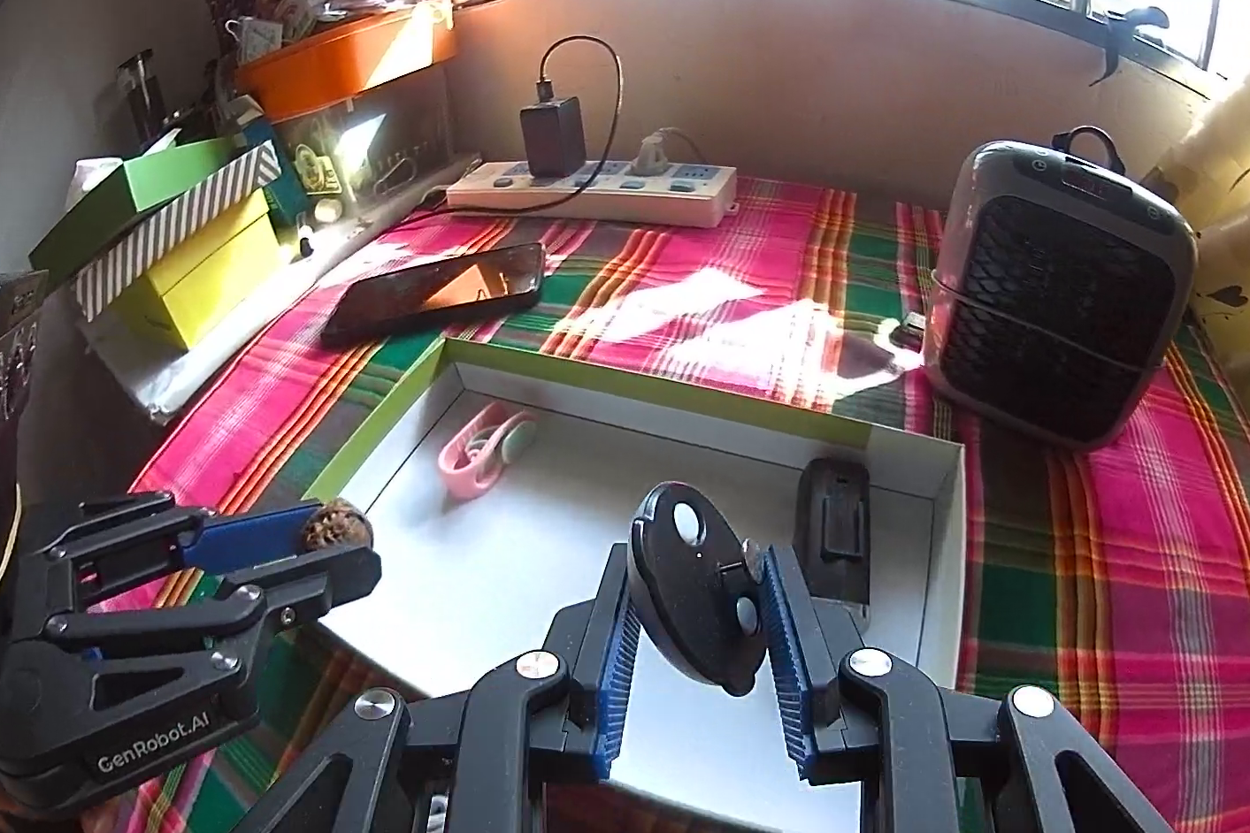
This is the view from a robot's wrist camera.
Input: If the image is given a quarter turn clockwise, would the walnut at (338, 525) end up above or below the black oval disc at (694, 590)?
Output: Above
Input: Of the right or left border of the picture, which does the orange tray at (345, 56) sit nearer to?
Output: Left
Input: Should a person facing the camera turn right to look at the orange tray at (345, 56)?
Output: Yes
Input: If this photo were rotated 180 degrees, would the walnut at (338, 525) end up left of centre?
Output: No
